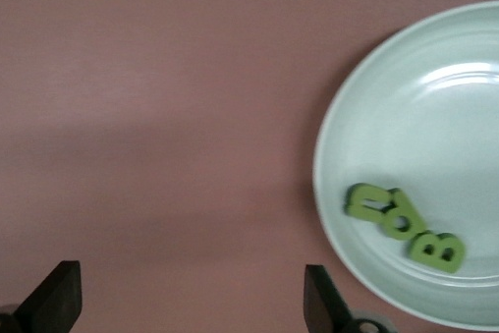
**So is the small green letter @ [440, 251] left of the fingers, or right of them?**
right

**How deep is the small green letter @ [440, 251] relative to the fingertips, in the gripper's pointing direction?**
82mm

